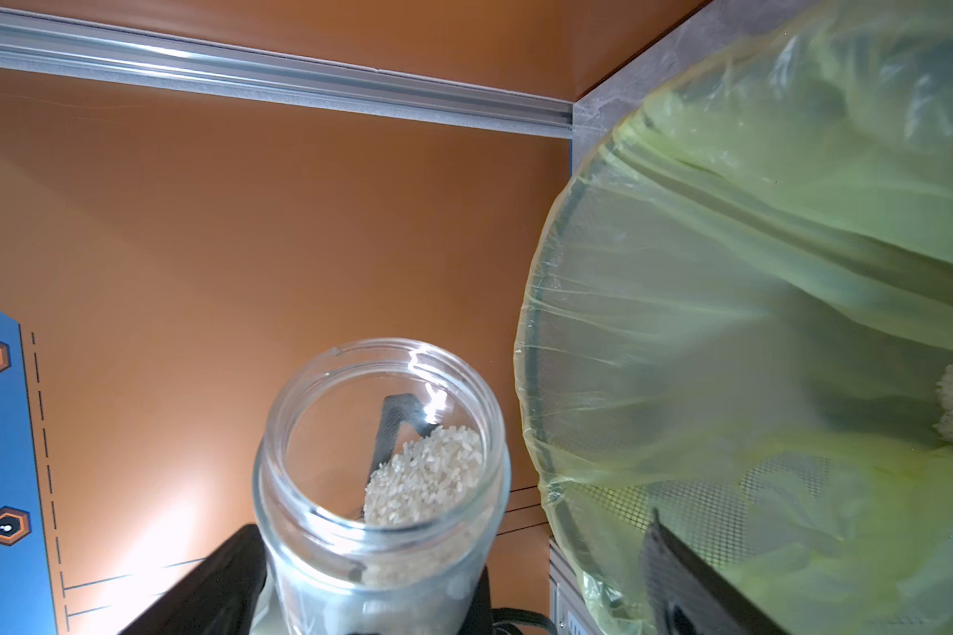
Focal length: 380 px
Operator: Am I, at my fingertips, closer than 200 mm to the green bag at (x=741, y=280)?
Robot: Nope.
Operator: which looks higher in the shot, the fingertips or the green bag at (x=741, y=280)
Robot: The green bag at (x=741, y=280).
